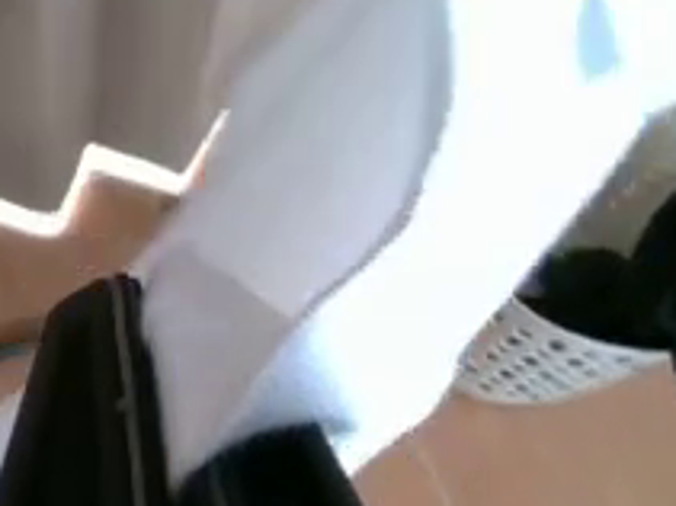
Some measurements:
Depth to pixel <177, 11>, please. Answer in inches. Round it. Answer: Approximately 43in.
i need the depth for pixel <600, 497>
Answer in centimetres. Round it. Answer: Approximately 141cm.
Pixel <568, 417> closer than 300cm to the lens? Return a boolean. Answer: True
